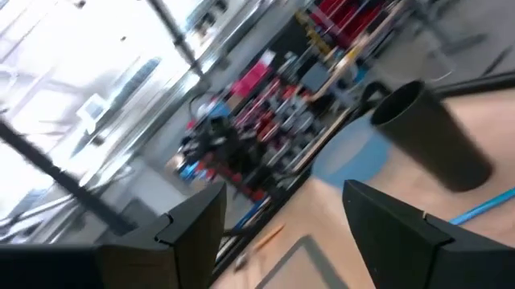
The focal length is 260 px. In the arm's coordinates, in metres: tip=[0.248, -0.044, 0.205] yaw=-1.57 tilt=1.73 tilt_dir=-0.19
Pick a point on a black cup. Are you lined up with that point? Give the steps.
Black cup: at (412, 119)
Spot straight below the gripper: below the image
Offset right in the image ~ 0.123 m
Offset up in the image ~ 0.168 m
Image right, in the arm's axes = (cos(yaw), sin(yaw)) = (cos(-1.57), sin(-1.57)) = (0.001, -1.000)
Image up, in the arm's axes = (-sin(yaw), cos(yaw)) = (1.000, 0.001)
Move = offset right * image right + offset up * image up = 0.123 * (0.001, -1.000) + 0.168 * (1.000, 0.001) = (0.168, -0.123) m
Target = tip + move = (0.248, -0.044) + (0.168, -0.123) = (0.416, -0.167) m
Length of the move = sqrt(0.168**2 + (-0.123)**2) = 0.208 m
Lined up (within 0.02 m)? 0.208 >= 0.02, so no
